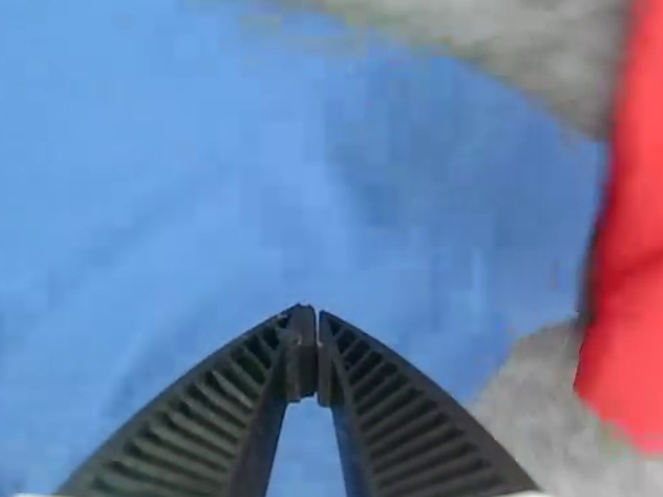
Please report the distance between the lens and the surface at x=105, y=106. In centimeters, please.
15.5 centimeters from the camera.
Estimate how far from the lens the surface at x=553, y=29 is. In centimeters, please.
14.4 centimeters or so.
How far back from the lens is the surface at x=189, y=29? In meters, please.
Approximately 0.147 meters.
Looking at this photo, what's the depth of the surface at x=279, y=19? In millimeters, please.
About 145 millimeters from the camera.
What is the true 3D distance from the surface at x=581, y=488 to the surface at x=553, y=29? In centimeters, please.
Best guess: 14.9 centimeters.
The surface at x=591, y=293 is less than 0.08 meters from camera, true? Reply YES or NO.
NO.
